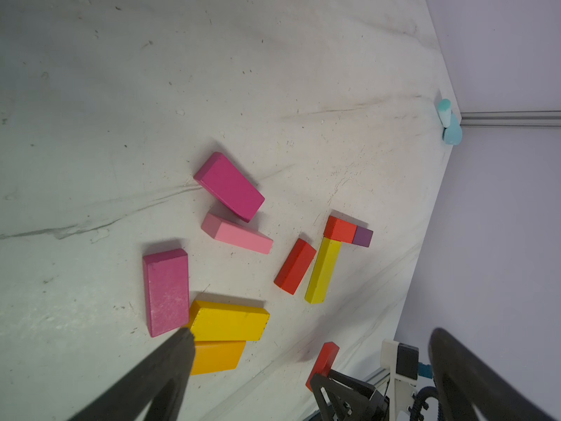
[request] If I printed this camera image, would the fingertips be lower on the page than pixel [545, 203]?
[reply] yes
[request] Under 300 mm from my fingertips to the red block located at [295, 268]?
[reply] yes
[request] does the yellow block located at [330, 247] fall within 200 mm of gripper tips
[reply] no
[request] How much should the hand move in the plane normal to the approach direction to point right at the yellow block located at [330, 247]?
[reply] 23 mm right, 112 mm down
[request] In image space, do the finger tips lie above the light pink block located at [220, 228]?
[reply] no
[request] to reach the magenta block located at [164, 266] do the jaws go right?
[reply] no
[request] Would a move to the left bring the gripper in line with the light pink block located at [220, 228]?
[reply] yes
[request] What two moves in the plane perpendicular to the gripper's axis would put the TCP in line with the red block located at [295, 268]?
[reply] 23 mm left, 105 mm down
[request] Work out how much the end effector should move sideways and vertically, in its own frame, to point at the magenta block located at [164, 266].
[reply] 115 mm left, 31 mm down
